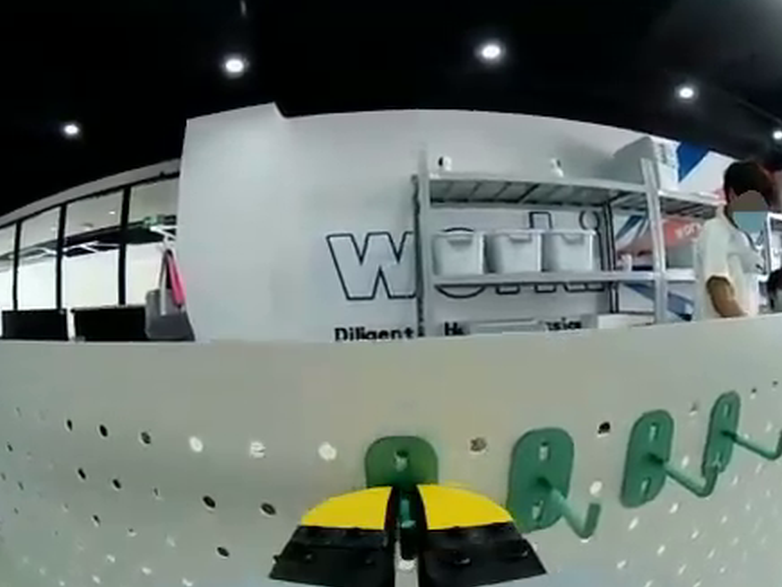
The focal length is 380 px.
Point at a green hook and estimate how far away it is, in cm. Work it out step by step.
Position in the image: (400, 464)
Opposite edges: (364, 461), (438, 461)
Apparent size = 438 − 364 = 74 px
Actual size ≈ 2.5 cm
Distance from the camera = focal length × actual size ÷ apparent size = 380 × 2.5 ÷ 74 = 12.8 cm
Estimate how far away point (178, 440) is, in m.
0.122
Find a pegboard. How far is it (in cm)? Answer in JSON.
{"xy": [137, 498], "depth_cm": 12.2}
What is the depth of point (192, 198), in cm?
230.6
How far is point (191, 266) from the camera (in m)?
2.310
